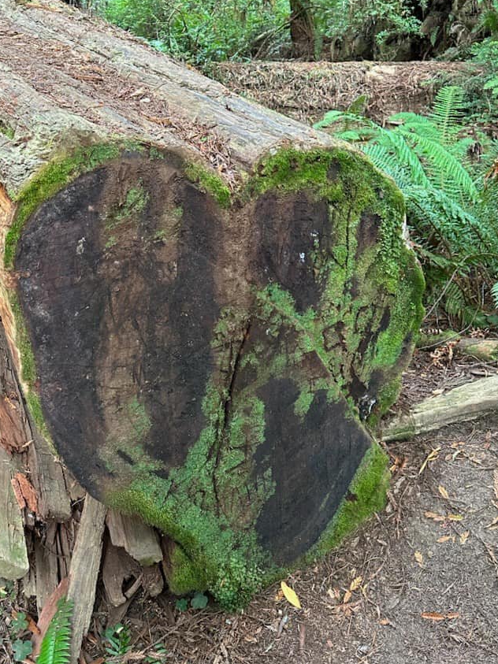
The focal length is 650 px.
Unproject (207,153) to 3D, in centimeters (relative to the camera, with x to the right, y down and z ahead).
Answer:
(-12, -52, 191)

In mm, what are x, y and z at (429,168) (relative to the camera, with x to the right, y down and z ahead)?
(1072, -971, 3900)

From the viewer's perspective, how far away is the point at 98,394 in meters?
1.90

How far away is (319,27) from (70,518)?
761 centimetres

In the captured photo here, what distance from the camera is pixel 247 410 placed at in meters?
2.20

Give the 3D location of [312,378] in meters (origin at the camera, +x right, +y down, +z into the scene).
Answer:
(0.22, 0.16, 2.28)

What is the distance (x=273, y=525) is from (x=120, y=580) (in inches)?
23.7

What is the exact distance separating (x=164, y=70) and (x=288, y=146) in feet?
3.87

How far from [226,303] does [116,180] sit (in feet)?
1.66

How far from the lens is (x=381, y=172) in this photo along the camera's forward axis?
2172mm

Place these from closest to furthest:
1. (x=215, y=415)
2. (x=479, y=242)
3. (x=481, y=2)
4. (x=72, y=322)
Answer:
(x=72, y=322)
(x=215, y=415)
(x=479, y=242)
(x=481, y=2)

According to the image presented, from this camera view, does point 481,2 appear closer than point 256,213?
No

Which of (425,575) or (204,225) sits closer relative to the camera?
(204,225)

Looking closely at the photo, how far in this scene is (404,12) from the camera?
759 cm

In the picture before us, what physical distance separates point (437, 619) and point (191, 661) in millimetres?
858

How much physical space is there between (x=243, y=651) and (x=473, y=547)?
0.92 meters

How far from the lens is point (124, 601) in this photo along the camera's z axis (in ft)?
7.83

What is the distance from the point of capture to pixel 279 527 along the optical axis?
2.41m

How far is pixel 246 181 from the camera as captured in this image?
6.19ft

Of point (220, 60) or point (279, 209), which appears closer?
point (279, 209)

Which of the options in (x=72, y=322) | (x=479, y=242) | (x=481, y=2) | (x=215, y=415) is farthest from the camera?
(x=481, y=2)

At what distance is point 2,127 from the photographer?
192 cm

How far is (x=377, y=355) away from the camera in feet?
8.26
